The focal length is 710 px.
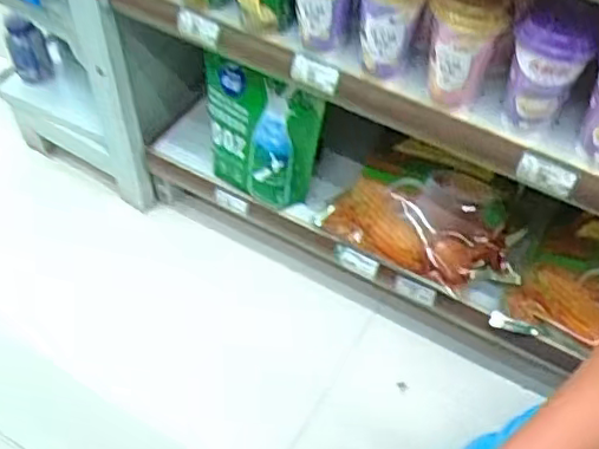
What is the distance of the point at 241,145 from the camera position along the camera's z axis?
3.432 ft

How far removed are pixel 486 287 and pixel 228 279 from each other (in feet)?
1.41

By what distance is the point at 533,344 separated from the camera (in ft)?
3.33

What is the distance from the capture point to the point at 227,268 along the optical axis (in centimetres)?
120.4

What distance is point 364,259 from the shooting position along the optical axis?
1.06 metres

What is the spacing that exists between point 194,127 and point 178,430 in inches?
21.17

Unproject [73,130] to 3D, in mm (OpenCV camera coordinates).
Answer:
(-366, -152, 1154)

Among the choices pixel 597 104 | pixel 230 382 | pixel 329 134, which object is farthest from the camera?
pixel 230 382

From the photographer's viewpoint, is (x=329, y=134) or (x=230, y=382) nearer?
(x=329, y=134)

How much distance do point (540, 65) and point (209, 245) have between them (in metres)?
0.68

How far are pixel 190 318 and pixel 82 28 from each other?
498mm

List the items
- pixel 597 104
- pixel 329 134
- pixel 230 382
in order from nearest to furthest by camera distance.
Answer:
pixel 597 104
pixel 329 134
pixel 230 382

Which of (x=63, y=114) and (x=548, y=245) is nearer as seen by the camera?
(x=548, y=245)

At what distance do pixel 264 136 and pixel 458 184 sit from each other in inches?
11.31

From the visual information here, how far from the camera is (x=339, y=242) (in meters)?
1.06

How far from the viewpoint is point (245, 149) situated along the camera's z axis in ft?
3.43

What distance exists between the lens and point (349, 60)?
799 mm

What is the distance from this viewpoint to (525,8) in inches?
29.52

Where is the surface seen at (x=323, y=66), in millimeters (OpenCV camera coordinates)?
(27, -180, 809)

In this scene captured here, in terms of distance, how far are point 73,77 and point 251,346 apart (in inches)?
21.20

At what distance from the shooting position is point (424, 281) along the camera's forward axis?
3.375 ft

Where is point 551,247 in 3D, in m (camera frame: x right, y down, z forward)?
(0.371, 0.034, 1.041)

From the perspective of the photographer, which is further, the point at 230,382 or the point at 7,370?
the point at 230,382
